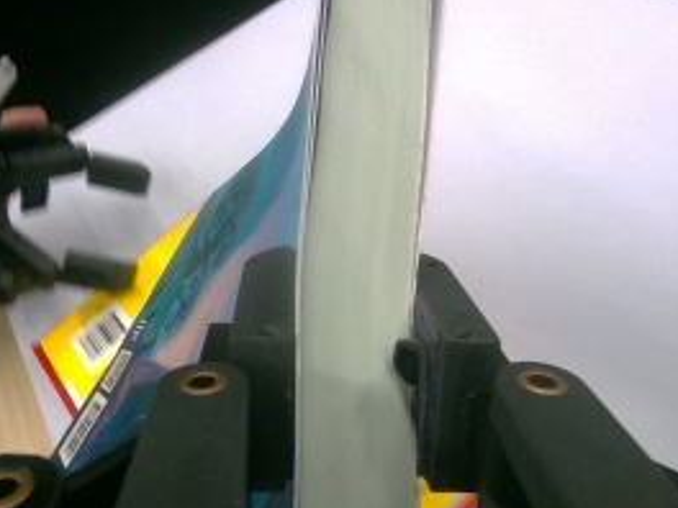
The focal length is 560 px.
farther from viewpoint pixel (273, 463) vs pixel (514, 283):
Pixel (514, 283)
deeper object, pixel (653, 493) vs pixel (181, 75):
Pixel (181, 75)
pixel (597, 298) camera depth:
11.5 in
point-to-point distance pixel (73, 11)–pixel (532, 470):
32.4 in
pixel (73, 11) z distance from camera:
27.8 in
